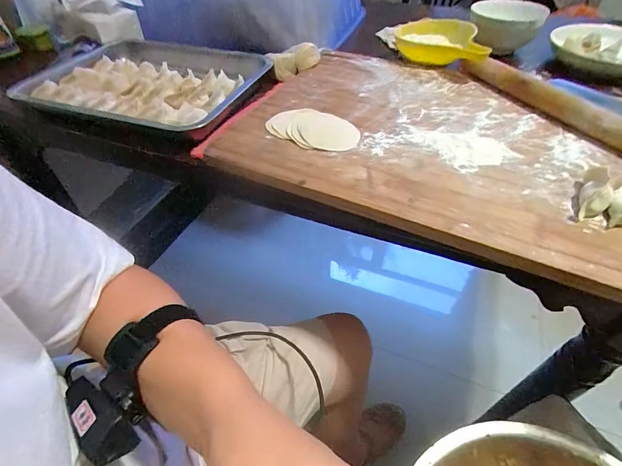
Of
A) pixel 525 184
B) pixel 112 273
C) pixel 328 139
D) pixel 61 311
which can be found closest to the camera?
pixel 61 311

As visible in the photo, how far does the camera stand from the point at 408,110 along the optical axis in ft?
1.654

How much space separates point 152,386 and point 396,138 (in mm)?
385

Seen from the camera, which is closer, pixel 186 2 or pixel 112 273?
pixel 112 273

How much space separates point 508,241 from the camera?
32.5 centimetres

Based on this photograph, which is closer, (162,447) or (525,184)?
(162,447)

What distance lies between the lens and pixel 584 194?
34.3 centimetres

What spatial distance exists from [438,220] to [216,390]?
255 mm

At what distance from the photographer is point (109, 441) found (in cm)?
23.9

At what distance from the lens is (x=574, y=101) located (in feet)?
1.469

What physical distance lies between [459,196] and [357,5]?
637 mm

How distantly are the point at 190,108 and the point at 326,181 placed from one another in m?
0.276

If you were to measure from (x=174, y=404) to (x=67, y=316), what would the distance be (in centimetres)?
10.6

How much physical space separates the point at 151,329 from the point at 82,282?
64 millimetres

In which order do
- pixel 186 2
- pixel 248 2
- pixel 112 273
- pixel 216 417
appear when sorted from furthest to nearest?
pixel 186 2 → pixel 248 2 → pixel 112 273 → pixel 216 417

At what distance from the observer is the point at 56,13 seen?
2.732 feet

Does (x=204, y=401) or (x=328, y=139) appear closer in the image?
(x=204, y=401)

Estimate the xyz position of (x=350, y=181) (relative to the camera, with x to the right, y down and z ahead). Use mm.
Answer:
(46, -59, 393)

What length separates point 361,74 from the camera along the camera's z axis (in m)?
0.580

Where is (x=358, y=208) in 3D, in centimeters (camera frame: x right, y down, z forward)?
(5.1, -2.6, 36.6)

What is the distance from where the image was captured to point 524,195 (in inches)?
14.62

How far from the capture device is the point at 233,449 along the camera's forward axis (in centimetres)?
18.9

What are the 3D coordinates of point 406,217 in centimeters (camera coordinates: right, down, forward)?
(9.8, -1.6, 35.0)
